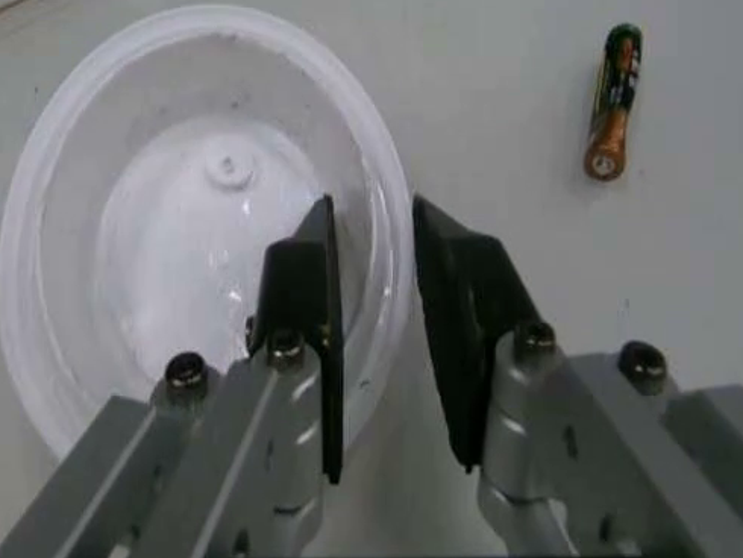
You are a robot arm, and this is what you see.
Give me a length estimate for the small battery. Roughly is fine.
Approximately 41 millimeters
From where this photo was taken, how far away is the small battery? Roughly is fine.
Approximately 131 millimeters
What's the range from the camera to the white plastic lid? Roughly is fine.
Approximately 159 millimeters
